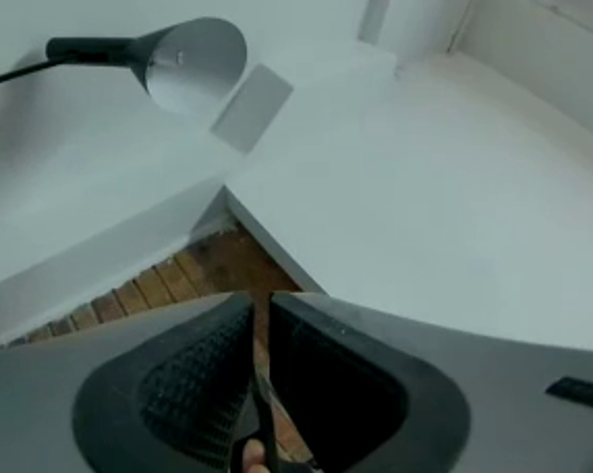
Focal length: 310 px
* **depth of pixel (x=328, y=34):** 0.802 m
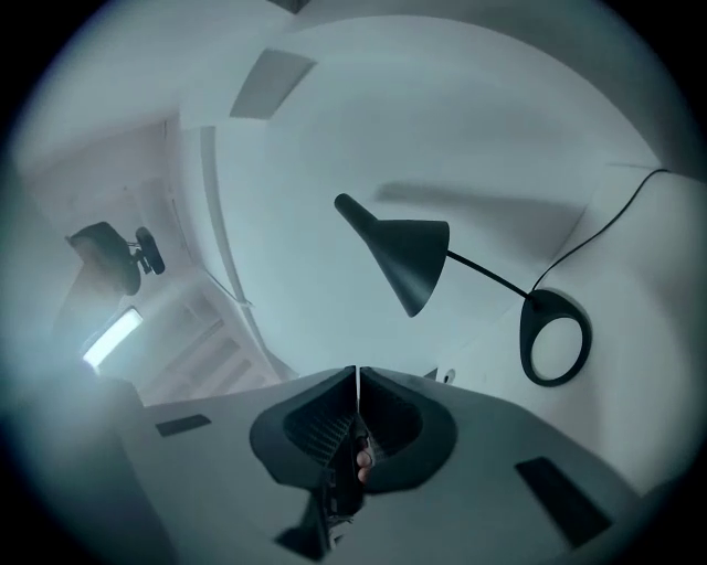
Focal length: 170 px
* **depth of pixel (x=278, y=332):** 1.231 m
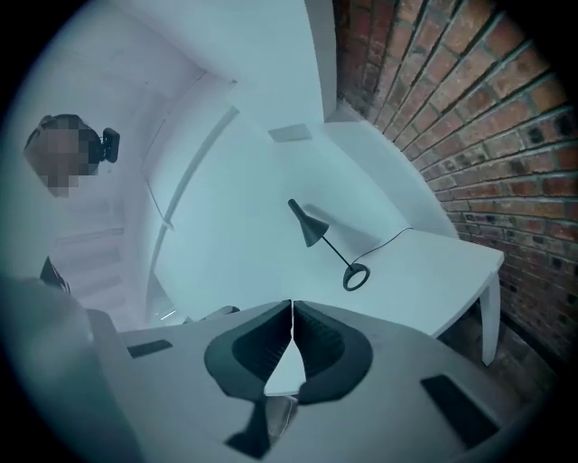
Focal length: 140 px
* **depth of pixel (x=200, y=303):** 1.122 m
